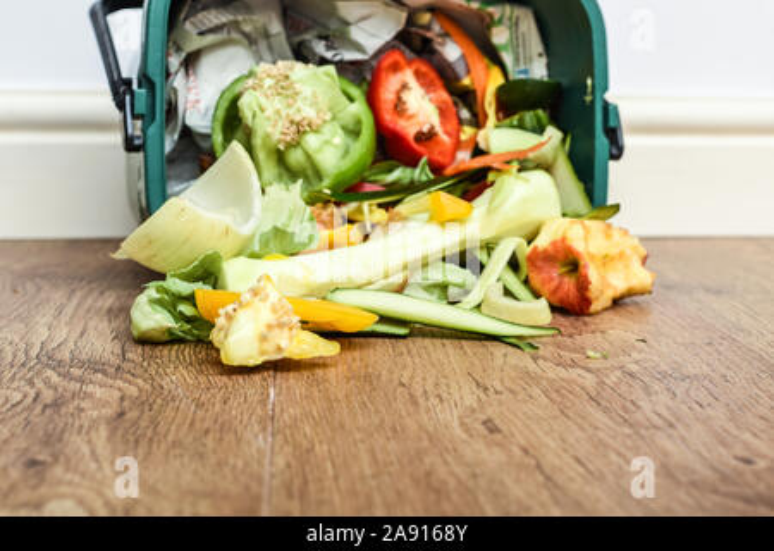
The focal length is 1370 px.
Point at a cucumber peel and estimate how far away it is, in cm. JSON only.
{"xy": [434, 314], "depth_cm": 62.4}
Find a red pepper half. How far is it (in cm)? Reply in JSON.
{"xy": [413, 111], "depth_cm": 76.9}
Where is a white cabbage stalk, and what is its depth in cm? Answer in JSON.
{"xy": [408, 243], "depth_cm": 67.6}
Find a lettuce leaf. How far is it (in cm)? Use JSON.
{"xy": [176, 303], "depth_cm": 61.8}
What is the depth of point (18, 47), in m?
0.887
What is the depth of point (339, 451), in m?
0.492
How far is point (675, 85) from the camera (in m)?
0.946
